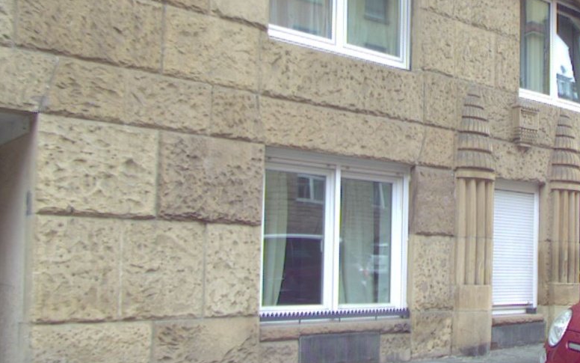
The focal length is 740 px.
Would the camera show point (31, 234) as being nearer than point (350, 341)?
Yes

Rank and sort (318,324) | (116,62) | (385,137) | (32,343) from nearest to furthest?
(32,343), (116,62), (318,324), (385,137)

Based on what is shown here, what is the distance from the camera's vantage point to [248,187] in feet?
23.6

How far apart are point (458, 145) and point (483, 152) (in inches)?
13.1

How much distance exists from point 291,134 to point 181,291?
1.86 metres

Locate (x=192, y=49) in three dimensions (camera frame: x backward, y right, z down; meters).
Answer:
(-6.96, -0.86, -1.14)

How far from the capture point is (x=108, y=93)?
6469 millimetres

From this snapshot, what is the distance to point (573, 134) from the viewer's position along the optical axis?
997cm

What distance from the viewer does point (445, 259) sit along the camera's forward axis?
338 inches

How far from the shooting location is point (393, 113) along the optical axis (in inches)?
325

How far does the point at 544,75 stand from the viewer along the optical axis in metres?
10.7

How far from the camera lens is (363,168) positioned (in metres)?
8.21

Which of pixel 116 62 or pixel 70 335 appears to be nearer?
pixel 70 335

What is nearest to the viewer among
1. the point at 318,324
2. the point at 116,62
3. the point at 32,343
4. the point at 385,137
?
the point at 32,343

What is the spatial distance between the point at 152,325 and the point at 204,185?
4.22ft

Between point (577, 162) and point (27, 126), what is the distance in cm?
707

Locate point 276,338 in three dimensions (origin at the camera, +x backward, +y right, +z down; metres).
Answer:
(-7.28, -0.12, 1.48)

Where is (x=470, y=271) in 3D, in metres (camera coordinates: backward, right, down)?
(-8.62, 2.16, 1.02)

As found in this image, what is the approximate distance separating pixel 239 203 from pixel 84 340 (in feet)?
5.96

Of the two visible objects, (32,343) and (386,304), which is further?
(386,304)

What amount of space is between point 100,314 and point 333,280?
2.56m

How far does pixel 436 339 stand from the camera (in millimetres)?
8437

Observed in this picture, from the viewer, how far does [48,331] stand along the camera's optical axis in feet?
20.0
